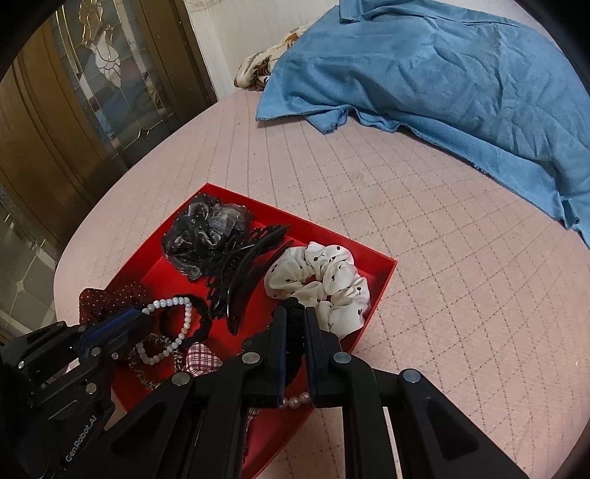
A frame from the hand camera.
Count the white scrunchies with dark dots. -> Just one.
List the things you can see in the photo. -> A red tray of hair accessories and beaded jewellery, a blue cloth, a pink quilted surface, a brown door with patterned glass panels and a black gripper.
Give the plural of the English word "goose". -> Geese.
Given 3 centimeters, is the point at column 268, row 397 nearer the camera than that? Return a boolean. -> false
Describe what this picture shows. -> A black gripper reaches into a red tray of hair ties and beaded jewellery on a pink quilted surface, with a crumpled blue cloth behind it.
